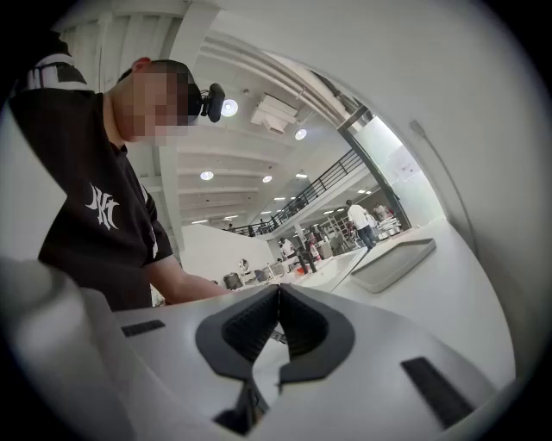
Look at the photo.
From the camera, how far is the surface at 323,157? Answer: Around 5340 millimeters
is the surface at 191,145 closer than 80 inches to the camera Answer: Nope
